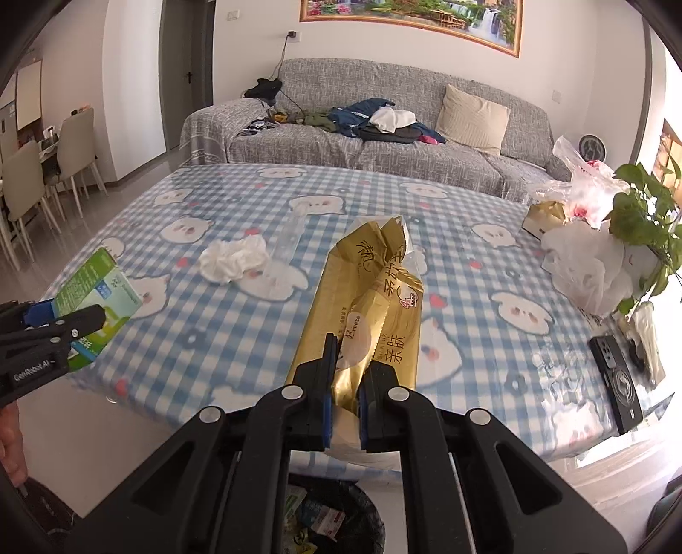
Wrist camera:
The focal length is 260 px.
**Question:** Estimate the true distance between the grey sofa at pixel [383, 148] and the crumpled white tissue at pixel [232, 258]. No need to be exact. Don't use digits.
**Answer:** Ninety-five centimetres.

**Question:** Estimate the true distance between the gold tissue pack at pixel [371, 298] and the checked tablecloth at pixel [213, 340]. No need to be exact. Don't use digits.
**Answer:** Twenty centimetres.

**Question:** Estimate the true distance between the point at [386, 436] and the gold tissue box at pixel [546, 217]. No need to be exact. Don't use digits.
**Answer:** Fifty-eight centimetres.

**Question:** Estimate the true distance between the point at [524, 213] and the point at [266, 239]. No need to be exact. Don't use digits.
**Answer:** Sixty-two centimetres.

